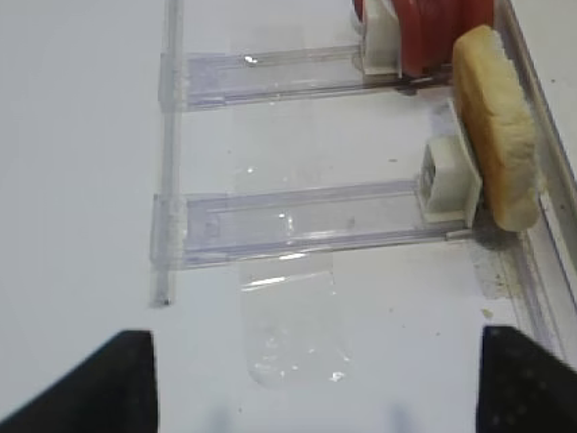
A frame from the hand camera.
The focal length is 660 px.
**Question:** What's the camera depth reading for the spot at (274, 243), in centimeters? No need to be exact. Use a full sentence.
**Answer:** Along the camera's viewing axis, the spot at (274, 243) is 32 cm out.

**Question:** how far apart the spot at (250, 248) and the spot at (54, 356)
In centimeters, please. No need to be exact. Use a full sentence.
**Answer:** Measured point to point, the spot at (250, 248) and the spot at (54, 356) are 10 cm apart.

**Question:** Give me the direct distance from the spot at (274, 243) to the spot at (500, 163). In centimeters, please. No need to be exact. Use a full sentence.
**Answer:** The distance of the spot at (274, 243) from the spot at (500, 163) is about 12 cm.

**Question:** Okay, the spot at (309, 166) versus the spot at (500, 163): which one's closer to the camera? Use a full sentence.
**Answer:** Of the spot at (309, 166) and the spot at (500, 163), the one in front from the camera's view is the spot at (500, 163).

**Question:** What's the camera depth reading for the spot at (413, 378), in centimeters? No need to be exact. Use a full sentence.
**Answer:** The range from the camera to the spot at (413, 378) is 28 cm.

